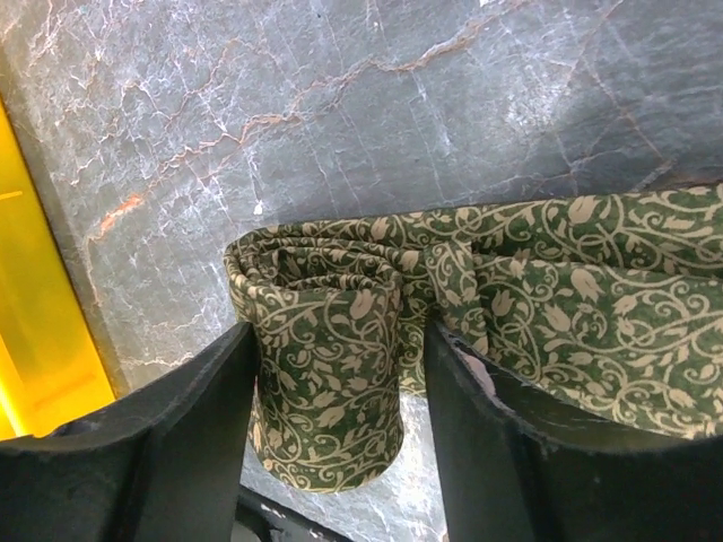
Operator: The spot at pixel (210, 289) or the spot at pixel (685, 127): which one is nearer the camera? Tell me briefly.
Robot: The spot at pixel (685, 127) is nearer the lens.
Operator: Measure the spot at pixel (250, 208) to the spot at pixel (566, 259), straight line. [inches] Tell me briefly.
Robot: Straight line: 4.6 inches.
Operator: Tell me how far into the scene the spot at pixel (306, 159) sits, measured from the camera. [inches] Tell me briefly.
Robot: It's about 6.4 inches away.
